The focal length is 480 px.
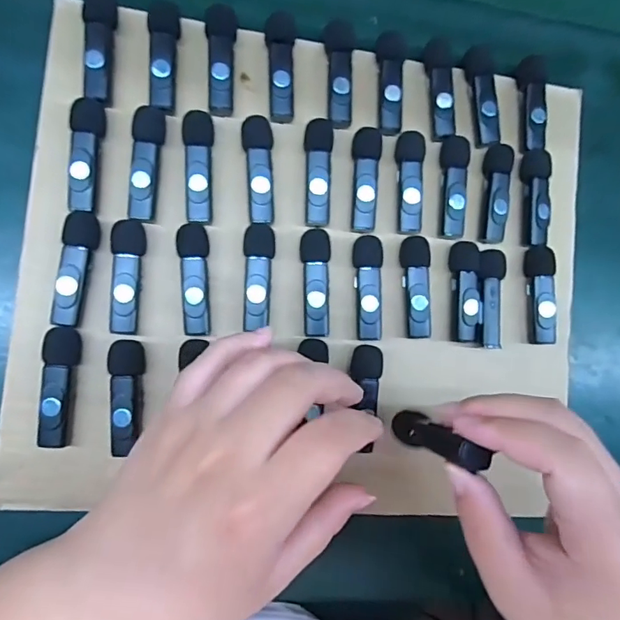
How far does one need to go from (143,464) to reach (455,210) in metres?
0.23

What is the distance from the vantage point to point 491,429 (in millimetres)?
193

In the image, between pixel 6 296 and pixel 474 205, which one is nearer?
pixel 6 296

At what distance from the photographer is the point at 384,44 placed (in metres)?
0.31

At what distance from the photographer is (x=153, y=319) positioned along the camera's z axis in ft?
0.93

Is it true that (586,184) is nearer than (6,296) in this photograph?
No

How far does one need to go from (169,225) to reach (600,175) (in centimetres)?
29.7

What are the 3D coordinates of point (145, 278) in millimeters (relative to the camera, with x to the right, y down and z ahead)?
(-97, -19, 283)

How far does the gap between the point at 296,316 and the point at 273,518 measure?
0.494ft

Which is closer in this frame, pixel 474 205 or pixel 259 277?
pixel 259 277

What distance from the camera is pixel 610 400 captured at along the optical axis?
338 millimetres

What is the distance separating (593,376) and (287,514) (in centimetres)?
26.8

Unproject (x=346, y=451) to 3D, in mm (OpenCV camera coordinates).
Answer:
(14, 55, 188)

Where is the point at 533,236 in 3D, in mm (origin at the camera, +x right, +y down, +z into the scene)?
(148, -49, 319)

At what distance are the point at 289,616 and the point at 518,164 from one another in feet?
1.17

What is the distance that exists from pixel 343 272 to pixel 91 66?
18.7 centimetres

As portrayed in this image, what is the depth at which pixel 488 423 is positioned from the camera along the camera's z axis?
0.19 m

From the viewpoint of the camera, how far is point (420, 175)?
307mm

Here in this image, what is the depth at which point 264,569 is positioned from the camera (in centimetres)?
18.0

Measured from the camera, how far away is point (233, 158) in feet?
0.98

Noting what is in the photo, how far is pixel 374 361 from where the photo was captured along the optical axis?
29.8 centimetres
